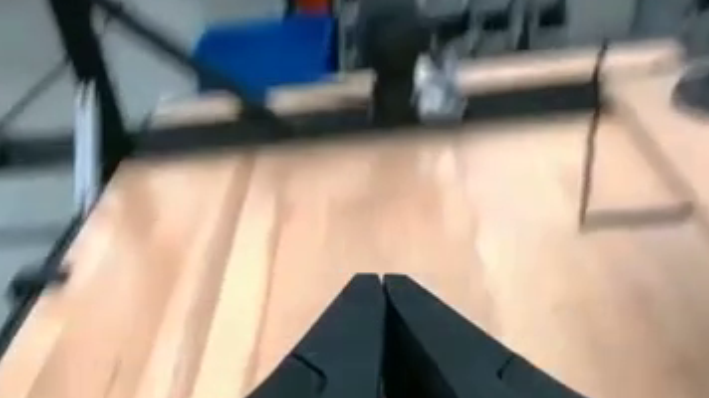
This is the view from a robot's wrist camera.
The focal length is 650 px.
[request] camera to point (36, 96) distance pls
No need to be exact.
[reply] 299 centimetres
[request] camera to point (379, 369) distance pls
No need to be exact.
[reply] 7 centimetres
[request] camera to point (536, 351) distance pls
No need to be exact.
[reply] 49 centimetres
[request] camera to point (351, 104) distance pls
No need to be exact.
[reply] 85 centimetres
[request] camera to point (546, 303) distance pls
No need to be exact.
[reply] 53 centimetres
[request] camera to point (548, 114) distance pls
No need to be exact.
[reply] 79 centimetres
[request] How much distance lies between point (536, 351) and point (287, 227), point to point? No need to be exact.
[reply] 28 centimetres
